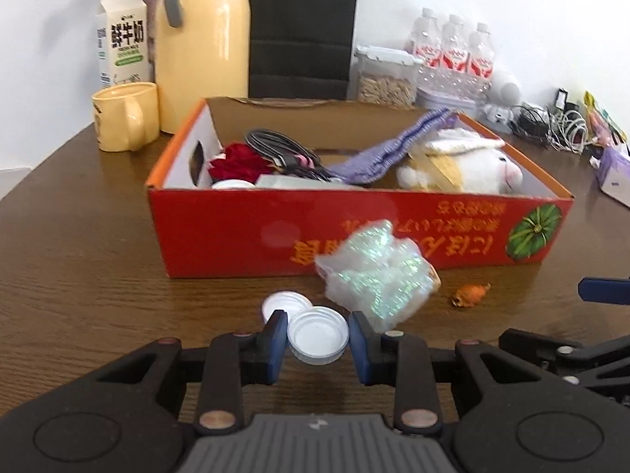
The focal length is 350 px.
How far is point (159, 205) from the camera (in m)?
0.188
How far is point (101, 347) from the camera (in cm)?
17.2
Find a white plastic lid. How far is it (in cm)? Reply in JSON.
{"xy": [319, 341], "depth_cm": 13.9}
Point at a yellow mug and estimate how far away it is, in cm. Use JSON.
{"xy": [125, 114], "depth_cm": 35.3}
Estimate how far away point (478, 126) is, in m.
0.376
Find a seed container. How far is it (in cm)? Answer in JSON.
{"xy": [386, 76], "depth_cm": 54.1}
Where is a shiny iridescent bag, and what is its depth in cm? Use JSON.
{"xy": [379, 283], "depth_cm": 17.6}
